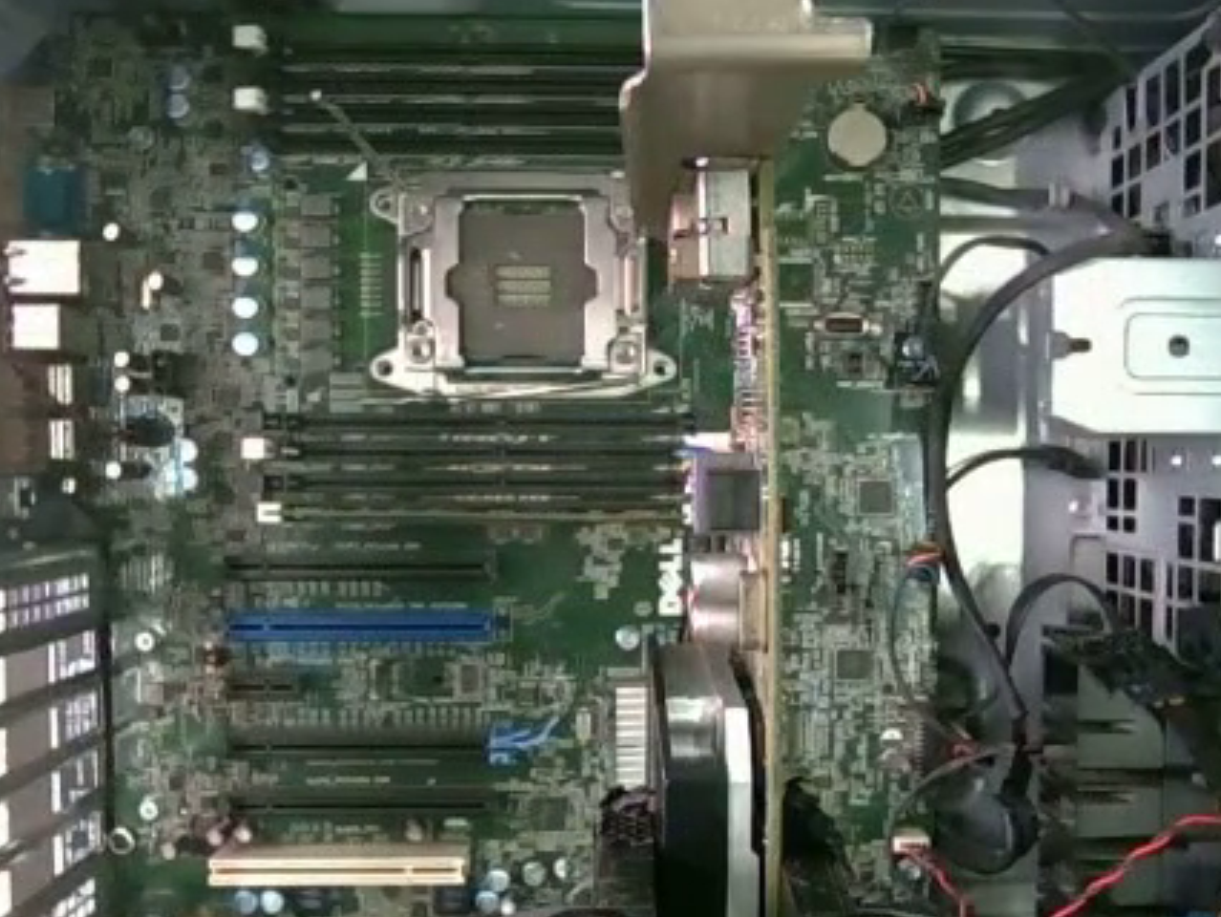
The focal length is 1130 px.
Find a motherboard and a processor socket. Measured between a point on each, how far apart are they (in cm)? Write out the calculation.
Motherboard: at (439, 451), depth ≈ 38.5 cm
Processor socket: at (523, 279), depth ≈ 38.4 cm
Gap in the image plane ≈ 6.5 cm
Depth gap = 38.5 − 38.4 = 0.1 cm
Distance = √(gap in the image plane² + depth gap²) = √(6.5² + 0.1²) = 6.5 cm
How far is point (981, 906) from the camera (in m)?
0.389
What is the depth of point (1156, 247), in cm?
33.3
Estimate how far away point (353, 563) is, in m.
0.386
